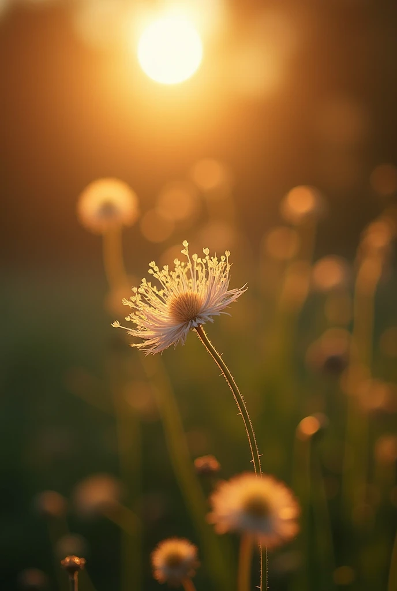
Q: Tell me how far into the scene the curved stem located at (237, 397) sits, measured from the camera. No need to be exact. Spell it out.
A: two hundred fifty-six millimetres
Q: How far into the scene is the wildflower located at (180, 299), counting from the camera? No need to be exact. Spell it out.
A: two hundred ninety-four millimetres
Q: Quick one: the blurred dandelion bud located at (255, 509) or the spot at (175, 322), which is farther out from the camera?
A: the spot at (175, 322)
